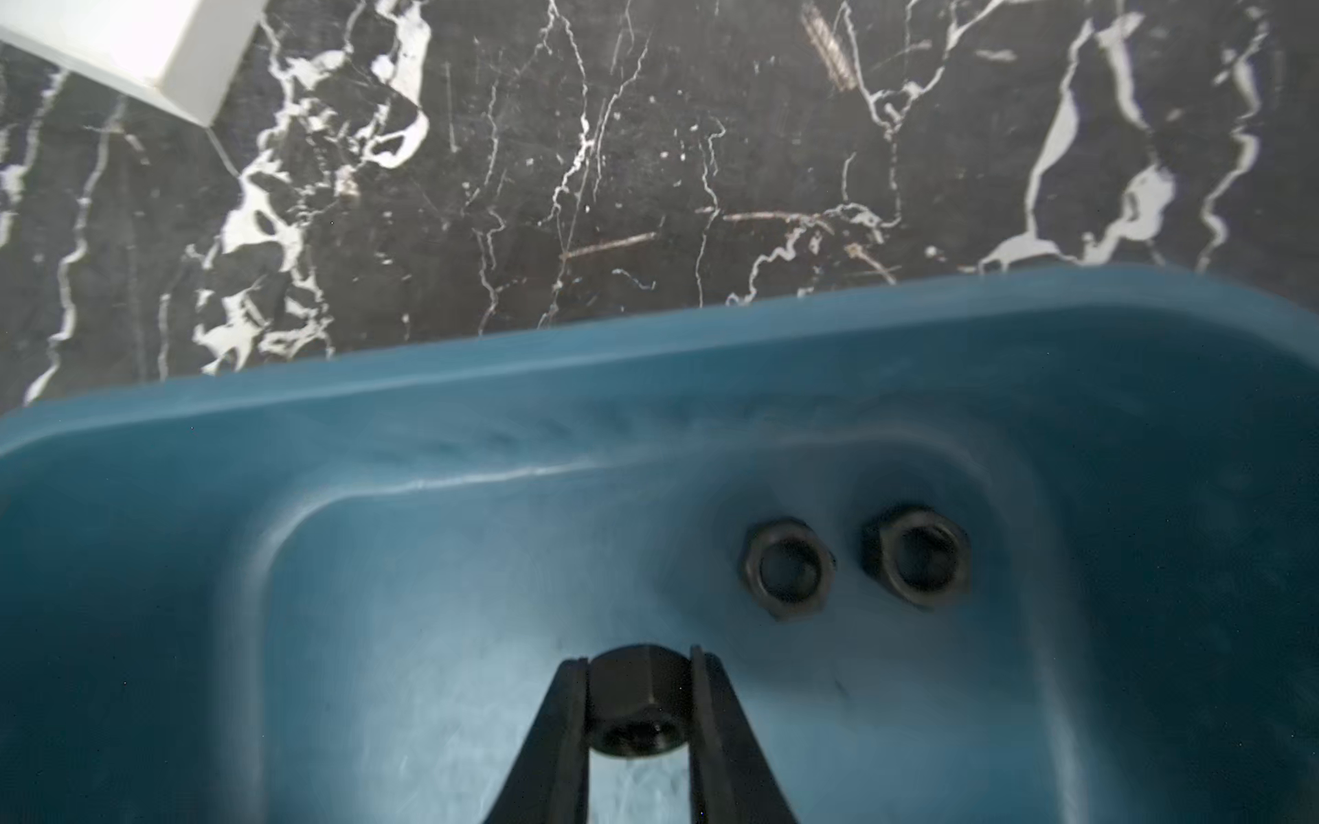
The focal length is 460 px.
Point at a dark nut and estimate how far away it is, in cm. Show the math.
Location: (639, 679)
Edges: (638, 645), (638, 757)
Span in the image = 757 - 645 = 112 px
True span ~ 2.1 cm
Depth = focal length * true span / span in the image = 460 * 2.1 / 112 = 8.6 cm
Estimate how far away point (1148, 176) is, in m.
0.128
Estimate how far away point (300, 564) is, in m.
0.130
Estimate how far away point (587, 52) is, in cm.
14.3
